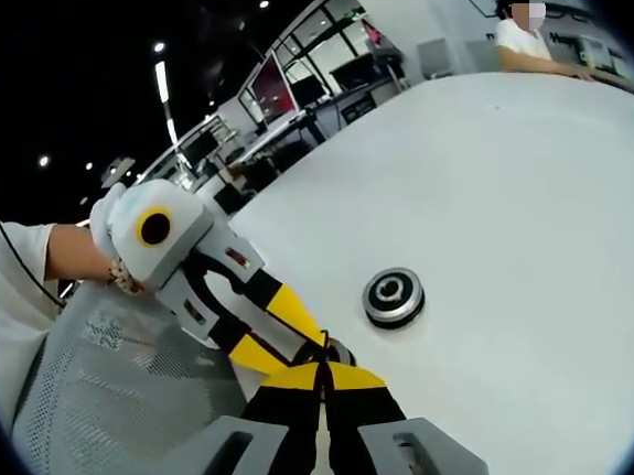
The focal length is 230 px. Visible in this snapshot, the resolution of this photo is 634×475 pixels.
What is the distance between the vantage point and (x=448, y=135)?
31.0cm

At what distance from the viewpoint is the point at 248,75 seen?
4.26 m

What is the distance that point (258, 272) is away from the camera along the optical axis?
0.16m

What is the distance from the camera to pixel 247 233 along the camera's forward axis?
1.413ft

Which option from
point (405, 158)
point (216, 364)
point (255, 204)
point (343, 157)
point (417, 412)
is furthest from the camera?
point (255, 204)

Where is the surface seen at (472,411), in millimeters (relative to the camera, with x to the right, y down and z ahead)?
(81, 90, 75)

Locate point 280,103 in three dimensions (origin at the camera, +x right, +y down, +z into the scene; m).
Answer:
(-0.125, -0.456, 0.690)

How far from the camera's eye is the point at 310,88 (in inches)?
95.40

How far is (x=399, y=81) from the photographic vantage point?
1.92 m

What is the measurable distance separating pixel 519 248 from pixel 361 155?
13.41 inches

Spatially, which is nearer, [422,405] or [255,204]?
[422,405]

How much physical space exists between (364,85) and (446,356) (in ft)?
8.35

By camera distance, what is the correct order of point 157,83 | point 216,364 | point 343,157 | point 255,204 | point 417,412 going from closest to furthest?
1. point 417,412
2. point 216,364
3. point 343,157
4. point 255,204
5. point 157,83

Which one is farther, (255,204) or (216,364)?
(255,204)

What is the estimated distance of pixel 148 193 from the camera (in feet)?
0.41

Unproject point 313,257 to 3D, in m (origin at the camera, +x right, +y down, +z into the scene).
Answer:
(-0.004, 0.022, 0.256)

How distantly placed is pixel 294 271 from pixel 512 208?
9.04 inches

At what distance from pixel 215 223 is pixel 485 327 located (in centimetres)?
21.0

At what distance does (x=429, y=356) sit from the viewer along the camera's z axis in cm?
11.5

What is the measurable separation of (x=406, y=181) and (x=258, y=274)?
0.703ft

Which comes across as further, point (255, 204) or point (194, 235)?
point (255, 204)

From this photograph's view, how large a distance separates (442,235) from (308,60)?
453.5 cm

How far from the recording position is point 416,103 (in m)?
0.56
